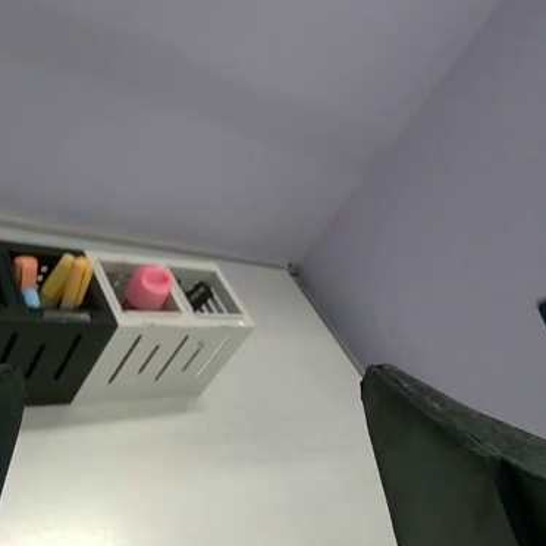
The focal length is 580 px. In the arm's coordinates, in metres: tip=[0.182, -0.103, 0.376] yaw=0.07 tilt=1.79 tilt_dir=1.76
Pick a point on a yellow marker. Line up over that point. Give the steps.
Yellow marker: at (52, 292)
Spot straight below the gripper: below the picture
Error right in the picture ~ -0.026 m
Error up in the picture ~ 0.355 m
Picture right, in the arm's axes = (cos(yaw), sin(yaw)) = (cos(0.07), sin(0.07)) = (0.998, 0.070)
Picture up, in the arm's axes = (-sin(yaw), cos(yaw)) = (-0.070, 0.998)
Move = error right * picture right + error up * picture up = -0.026 * (0.998, 0.070) + 0.355 * (-0.070, 0.998) = (-0.051, 0.352) m
Goal = tip + move = (0.182, -0.103) + (-0.051, 0.352) = (0.131, 0.249) m
Length of the move = sqrt((-0.051)**2 + 0.352**2) = 0.356 m
Already lined up (within 0.02 m)? 0.356 >= 0.02, so no
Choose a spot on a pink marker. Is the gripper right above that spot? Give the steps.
Pink marker: at (148, 288)
Spot straight below the gripper: below the picture
Error right in the picture ~ 0.057 m
Error up in the picture ~ 0.365 m
Picture right, in the arm's axes = (cos(yaw), sin(yaw)) = (cos(0.07), sin(0.07)) = (0.998, 0.070)
Picture up, in the arm's axes = (-sin(yaw), cos(yaw)) = (-0.070, 0.998)
Move = error right * picture right + error up * picture up = 0.057 * (0.998, 0.070) + 0.365 * (-0.070, 0.998) = (0.031, 0.368) m
Goal = tip + move = (0.182, -0.103) + (0.031, 0.368) = (0.213, 0.265) m
Length of the move = sqrt(0.031**2 + 0.368**2) = 0.369 m
Lined up (within 0.02 m)? 0.369 >= 0.02, so no
